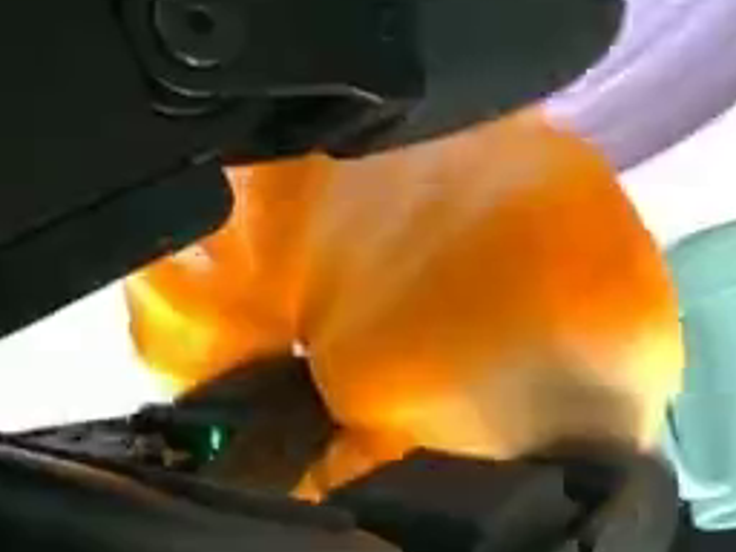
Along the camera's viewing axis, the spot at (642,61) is 25 centimeters out.
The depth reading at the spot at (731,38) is 24 centimeters.
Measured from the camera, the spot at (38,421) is 47 centimeters away.
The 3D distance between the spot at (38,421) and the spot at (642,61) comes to 32 centimeters.
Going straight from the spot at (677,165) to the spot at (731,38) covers 11 centimeters.
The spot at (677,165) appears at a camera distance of 34 centimeters.
